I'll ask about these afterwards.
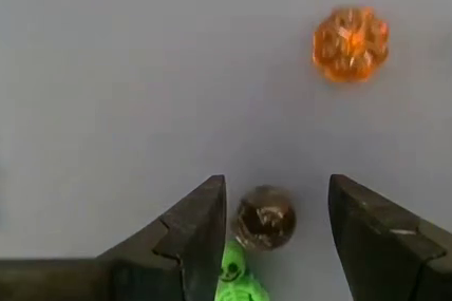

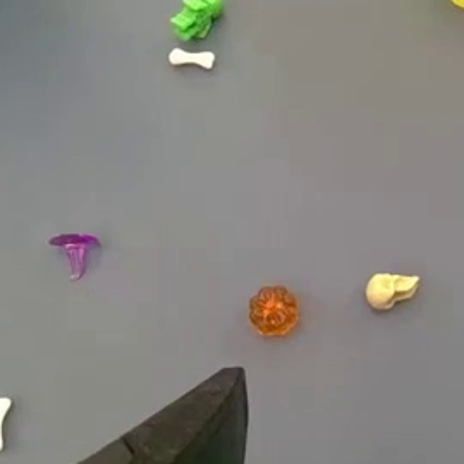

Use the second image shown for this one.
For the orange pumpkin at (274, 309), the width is 22 millimeters.
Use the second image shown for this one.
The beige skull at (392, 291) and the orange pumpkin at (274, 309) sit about 55 millimeters from each other.
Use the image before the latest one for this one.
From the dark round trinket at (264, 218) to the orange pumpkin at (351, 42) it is 60 millimeters.
